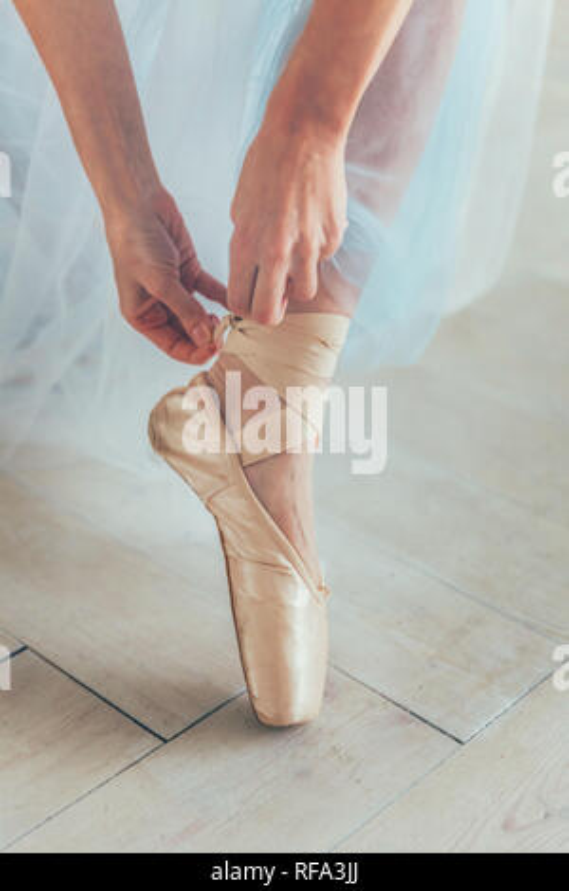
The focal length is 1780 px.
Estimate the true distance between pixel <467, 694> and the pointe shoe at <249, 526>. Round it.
0.2 m
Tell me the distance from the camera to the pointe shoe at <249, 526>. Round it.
1.2 m
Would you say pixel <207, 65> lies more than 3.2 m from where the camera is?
no
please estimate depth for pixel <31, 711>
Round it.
1.2 m
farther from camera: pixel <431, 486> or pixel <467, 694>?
pixel <431, 486>
